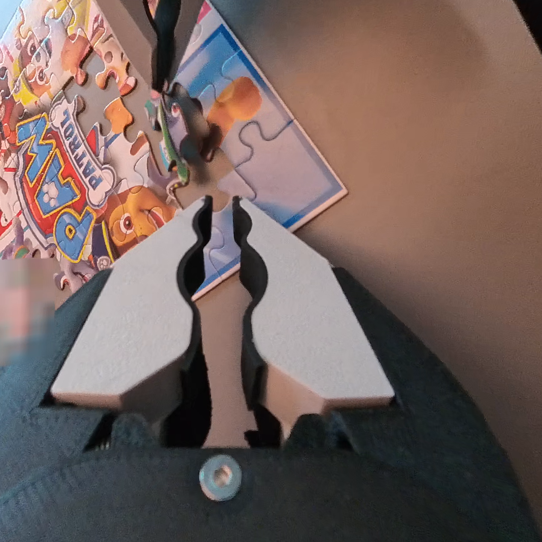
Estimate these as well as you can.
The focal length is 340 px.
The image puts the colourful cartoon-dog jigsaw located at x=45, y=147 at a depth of 197 millimetres.
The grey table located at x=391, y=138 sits 129 millimetres from the camera.
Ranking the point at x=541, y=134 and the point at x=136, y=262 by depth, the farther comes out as the point at x=541, y=134.
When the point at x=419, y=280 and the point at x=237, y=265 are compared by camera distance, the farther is the point at x=237, y=265.
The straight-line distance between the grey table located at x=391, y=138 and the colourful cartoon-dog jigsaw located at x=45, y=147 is 204 millimetres.
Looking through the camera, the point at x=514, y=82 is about 115 millimetres away.
